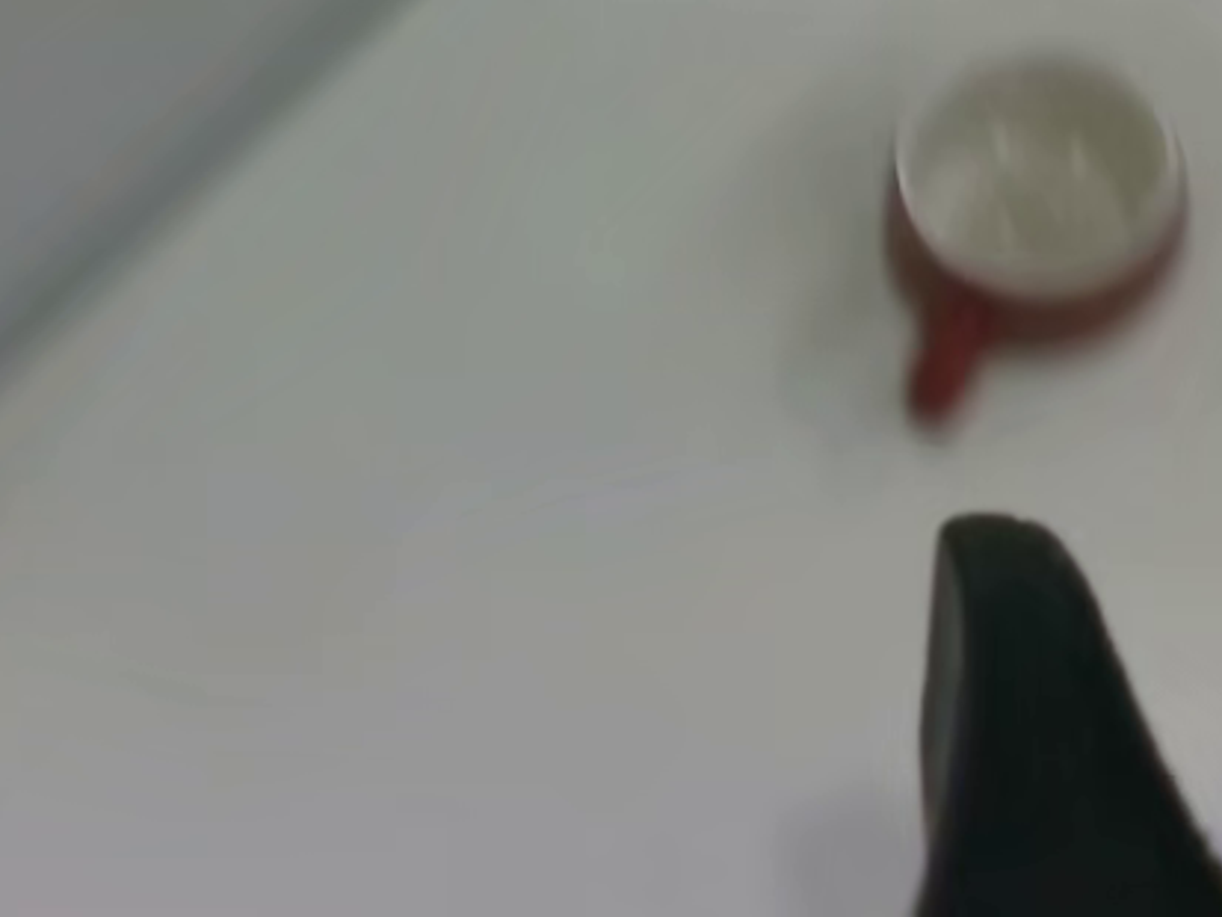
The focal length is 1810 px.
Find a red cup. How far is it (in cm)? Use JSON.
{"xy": [1037, 199], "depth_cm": 60.8}
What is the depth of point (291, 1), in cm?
70.2
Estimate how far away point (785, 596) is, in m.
0.603
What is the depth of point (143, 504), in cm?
65.9
